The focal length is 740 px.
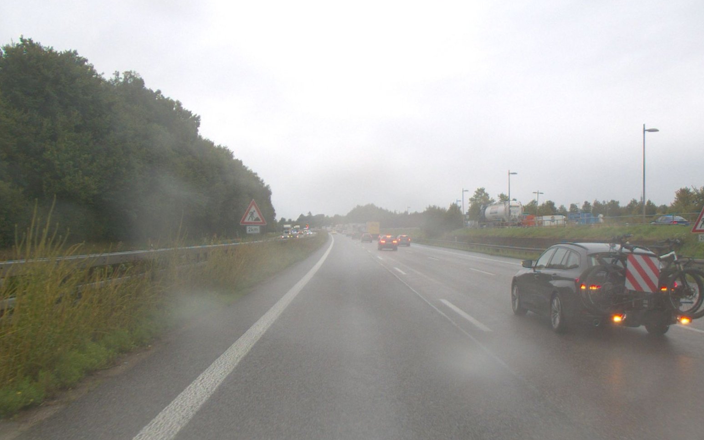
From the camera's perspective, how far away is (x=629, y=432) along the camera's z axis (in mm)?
5774

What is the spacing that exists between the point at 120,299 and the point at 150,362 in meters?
3.20

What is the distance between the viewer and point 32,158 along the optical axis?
224ft

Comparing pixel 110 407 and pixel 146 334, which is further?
pixel 146 334

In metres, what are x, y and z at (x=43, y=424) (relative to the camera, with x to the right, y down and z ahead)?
(-2.53, 1.60, 6.04)

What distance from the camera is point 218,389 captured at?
7302 mm

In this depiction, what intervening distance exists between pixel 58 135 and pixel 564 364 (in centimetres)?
6793

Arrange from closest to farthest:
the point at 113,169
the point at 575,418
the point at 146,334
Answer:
the point at 575,418 → the point at 146,334 → the point at 113,169

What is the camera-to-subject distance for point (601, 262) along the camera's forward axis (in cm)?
993

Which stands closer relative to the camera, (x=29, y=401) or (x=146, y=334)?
(x=29, y=401)

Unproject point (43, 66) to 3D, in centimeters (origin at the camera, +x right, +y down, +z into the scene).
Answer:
(-2922, -1388, 7049)

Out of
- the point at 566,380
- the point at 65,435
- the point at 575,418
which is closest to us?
the point at 65,435

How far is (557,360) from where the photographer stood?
30.5 feet

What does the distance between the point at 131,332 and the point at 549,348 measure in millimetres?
5848

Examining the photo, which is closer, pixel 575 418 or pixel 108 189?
pixel 575 418

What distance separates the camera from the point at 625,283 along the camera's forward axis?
9.86 metres

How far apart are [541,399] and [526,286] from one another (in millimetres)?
7372

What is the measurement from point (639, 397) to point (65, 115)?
7324cm

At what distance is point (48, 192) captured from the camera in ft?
218

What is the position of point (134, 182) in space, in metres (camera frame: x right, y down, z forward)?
(-23.63, -3.87, 80.31)

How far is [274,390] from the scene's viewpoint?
727 cm

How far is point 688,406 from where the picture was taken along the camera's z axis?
22.2 feet

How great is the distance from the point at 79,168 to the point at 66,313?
221 ft
